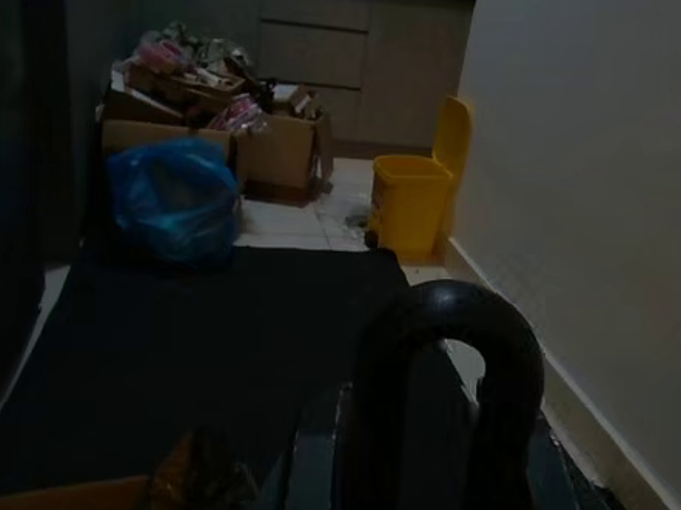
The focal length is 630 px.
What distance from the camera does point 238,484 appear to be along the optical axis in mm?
698

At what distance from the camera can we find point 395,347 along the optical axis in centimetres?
8.0

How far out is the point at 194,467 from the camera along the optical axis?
70.5 centimetres

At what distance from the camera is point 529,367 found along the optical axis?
0.077 metres

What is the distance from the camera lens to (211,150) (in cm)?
159.6

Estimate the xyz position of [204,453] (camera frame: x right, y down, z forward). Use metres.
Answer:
(-0.156, 0.227, 0.705)

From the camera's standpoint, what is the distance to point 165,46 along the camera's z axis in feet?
5.729

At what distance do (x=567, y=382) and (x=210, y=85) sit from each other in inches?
47.40

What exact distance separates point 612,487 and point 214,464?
0.722 meters

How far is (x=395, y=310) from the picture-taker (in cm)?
8.2

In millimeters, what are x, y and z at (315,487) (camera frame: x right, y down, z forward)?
(-3, 28, 74)

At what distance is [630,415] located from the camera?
1035mm

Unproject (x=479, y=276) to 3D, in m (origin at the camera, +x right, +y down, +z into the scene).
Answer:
(0.359, 0.056, 1.597)

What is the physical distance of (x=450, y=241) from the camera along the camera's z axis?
177.6 cm

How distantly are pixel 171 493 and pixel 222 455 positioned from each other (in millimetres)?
73
